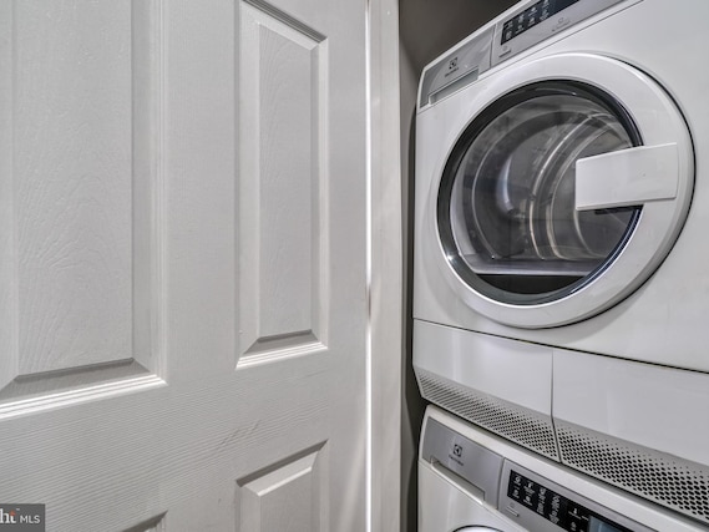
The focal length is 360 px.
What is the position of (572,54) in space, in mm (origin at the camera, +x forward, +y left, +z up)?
(648, -389, 378)

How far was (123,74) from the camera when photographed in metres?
0.55

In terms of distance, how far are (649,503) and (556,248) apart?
0.46 meters

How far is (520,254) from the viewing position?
0.82m

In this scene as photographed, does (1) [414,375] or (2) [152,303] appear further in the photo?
(1) [414,375]

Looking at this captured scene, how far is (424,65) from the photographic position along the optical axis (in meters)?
1.13

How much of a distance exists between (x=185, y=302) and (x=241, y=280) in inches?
4.5

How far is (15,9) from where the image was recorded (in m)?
0.46

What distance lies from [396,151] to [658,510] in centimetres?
92

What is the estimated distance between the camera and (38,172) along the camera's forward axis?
0.47 m

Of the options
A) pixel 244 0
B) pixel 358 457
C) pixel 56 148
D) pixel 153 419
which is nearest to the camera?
pixel 56 148

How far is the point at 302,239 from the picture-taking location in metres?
0.80

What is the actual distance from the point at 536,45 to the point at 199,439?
976mm

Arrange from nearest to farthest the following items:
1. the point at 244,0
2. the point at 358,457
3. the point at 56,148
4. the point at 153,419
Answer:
the point at 56,148, the point at 153,419, the point at 244,0, the point at 358,457

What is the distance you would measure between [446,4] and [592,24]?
720mm

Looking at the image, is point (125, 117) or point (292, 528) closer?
point (125, 117)

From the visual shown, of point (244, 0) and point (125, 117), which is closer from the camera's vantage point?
point (125, 117)

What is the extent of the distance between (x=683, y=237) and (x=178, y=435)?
836 mm

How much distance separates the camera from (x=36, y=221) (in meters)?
0.47

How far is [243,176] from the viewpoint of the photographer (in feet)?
2.30

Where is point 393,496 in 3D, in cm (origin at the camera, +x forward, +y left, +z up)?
(102, -11, -65)

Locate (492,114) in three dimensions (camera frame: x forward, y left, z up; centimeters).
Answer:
(83, -31, 35)

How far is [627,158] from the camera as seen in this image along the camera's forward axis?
0.58 metres
